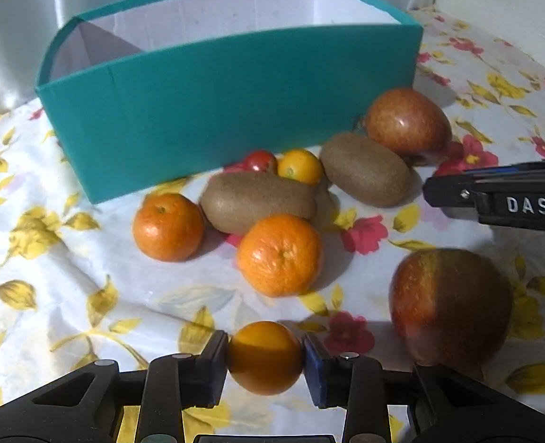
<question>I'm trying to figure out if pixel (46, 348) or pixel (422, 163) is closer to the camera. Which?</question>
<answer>Pixel (46, 348), by the look of it.</answer>
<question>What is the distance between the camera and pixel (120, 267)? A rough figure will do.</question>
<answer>That's 22 centimetres.</answer>
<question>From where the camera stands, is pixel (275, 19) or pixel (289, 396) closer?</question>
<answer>Pixel (289, 396) is nearer the lens.</answer>
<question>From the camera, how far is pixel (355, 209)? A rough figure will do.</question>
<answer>It's roughly 25 centimetres from the lens.</answer>
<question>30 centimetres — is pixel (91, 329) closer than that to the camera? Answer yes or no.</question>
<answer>Yes.</answer>
